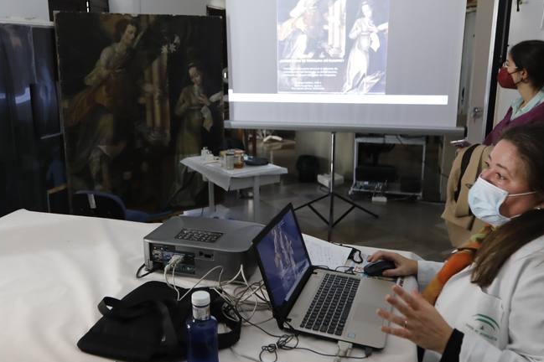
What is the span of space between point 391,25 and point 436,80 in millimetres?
465

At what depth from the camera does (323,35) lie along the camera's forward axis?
3419 millimetres

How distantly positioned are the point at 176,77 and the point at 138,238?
2590mm

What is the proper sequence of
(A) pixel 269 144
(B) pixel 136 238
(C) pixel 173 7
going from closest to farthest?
(B) pixel 136 238
(C) pixel 173 7
(A) pixel 269 144

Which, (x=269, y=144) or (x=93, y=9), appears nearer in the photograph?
(x=93, y=9)

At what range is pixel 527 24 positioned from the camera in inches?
113

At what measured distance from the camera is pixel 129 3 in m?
4.71

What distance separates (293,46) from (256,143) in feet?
7.89

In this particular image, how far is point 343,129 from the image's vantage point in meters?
3.56

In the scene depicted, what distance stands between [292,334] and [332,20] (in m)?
2.65

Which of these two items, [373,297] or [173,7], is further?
[173,7]

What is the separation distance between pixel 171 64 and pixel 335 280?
312cm

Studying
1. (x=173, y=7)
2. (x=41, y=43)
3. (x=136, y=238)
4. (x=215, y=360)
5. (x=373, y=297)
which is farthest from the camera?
(x=173, y=7)

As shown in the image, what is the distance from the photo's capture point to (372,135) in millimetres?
5019

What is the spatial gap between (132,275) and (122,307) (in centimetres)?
33

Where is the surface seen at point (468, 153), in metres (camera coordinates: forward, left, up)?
(2.80, -1.04, 0.16)

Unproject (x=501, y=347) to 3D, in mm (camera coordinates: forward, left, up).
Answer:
(1093, -465, -342)

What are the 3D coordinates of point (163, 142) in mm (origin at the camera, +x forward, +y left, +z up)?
(4162, 976, 340)

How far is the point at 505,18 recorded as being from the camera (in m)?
2.57

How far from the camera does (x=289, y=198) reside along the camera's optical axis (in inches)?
193

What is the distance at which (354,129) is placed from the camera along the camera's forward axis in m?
3.53

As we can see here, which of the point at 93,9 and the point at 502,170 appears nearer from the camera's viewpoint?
the point at 502,170

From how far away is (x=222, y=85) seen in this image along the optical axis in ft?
14.5
